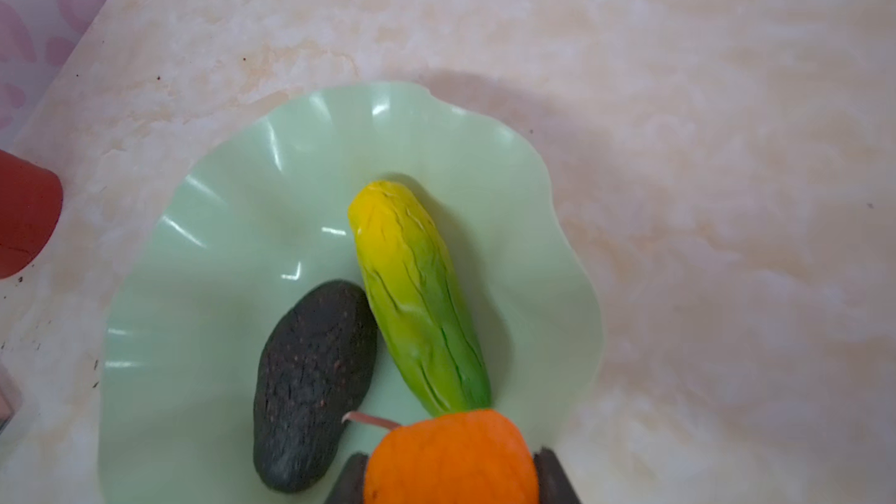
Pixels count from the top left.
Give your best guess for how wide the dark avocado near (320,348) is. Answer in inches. 2 in
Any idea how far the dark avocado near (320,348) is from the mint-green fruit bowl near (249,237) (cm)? 9 cm
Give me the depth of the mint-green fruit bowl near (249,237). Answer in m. 0.24 m
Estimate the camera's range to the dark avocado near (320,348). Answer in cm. 19 cm
